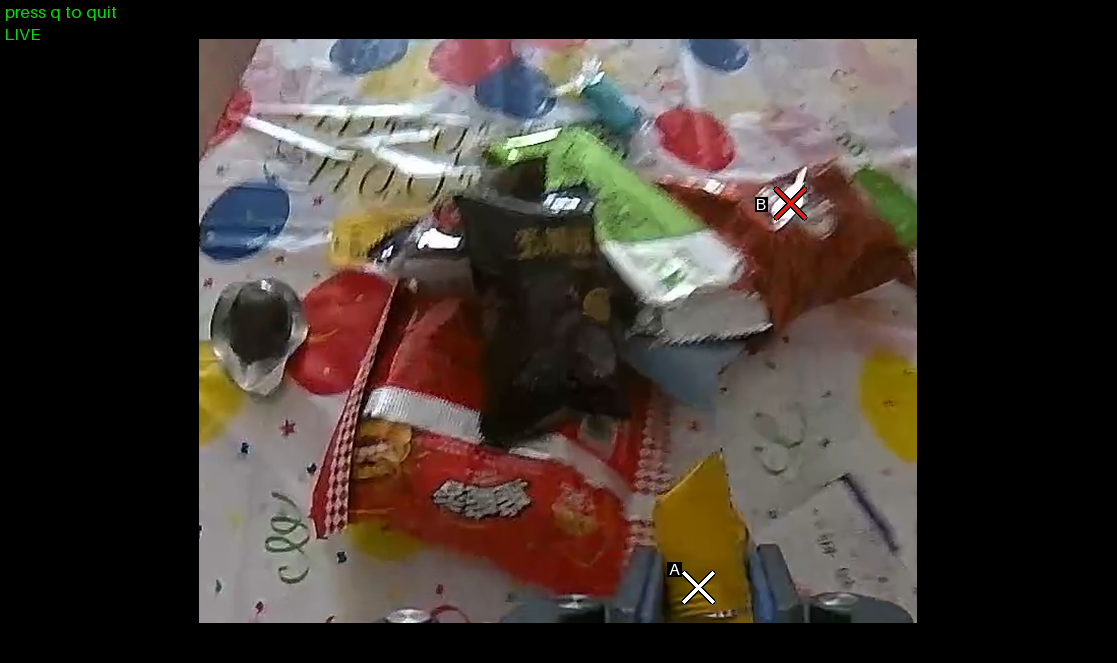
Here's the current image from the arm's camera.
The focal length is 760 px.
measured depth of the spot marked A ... 13.0 cm
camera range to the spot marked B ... 26.9 cm
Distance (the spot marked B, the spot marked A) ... 17.8 cm
